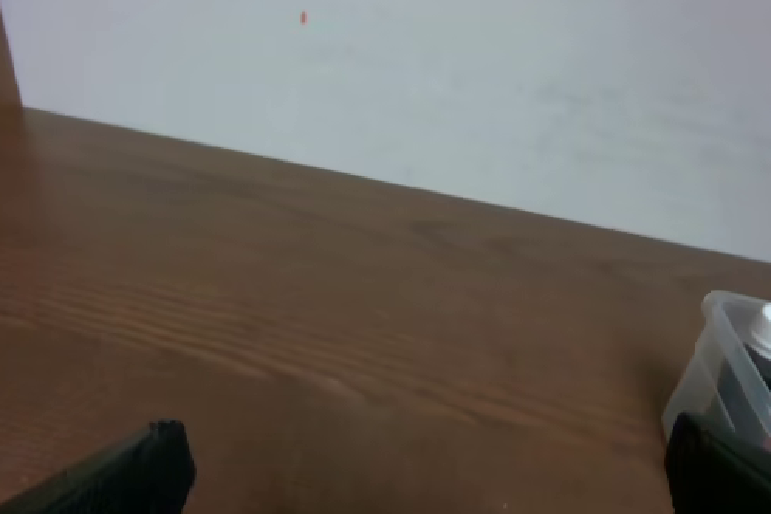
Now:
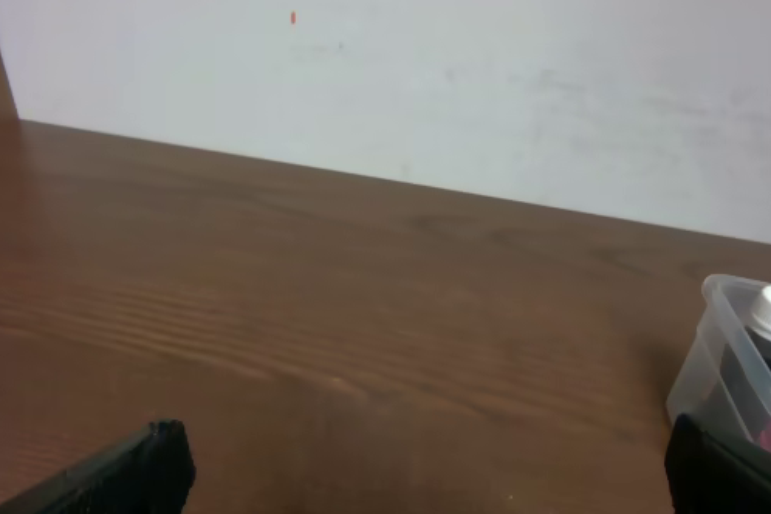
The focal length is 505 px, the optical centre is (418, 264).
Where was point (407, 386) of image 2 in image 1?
[404, 390]
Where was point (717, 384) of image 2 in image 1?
[714, 399]
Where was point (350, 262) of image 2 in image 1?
[350, 264]
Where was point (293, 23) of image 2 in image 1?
[302, 24]
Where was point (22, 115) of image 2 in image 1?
[25, 102]
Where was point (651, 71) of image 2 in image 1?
[656, 87]
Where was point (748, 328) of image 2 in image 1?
[747, 346]
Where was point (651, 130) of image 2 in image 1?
[654, 145]
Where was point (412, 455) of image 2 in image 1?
[407, 461]
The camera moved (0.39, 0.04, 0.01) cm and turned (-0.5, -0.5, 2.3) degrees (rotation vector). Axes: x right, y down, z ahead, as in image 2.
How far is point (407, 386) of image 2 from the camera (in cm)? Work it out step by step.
In image 1: (404, 390)
Lens distortion: small
Without the rotation = (404, 390) rotated by (0.5, 0.5, -2.3) degrees = (413, 386)
Parallax in x = 413 − 407 = 6 px, too small to triangulate
Depth by eye ≈ 33.4 cm
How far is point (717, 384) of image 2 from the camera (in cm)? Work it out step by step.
In image 1: (714, 399)
Lens distortion: small
Without the rotation = (714, 399) rotated by (0.5, 0.5, -2.3) degrees = (724, 383)
Parallax in x = 724 − 717 = 7 px, too small to triangulate
Depth by eye ≈ 28.4 cm
